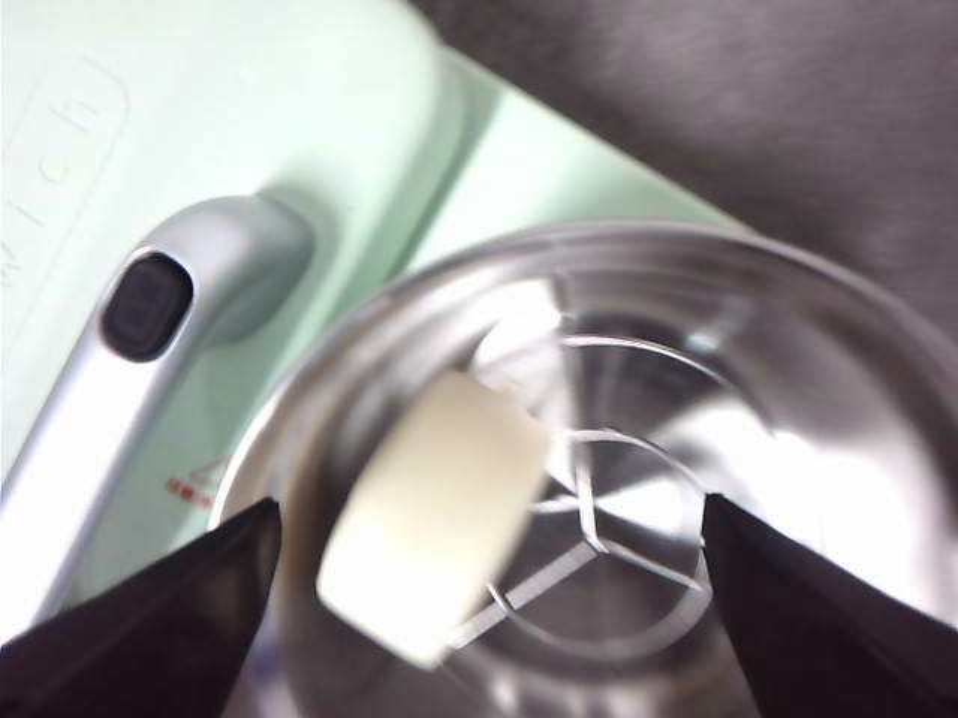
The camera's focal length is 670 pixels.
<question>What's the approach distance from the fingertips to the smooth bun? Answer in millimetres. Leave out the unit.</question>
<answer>9</answer>
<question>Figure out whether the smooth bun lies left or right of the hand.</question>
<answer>left</answer>
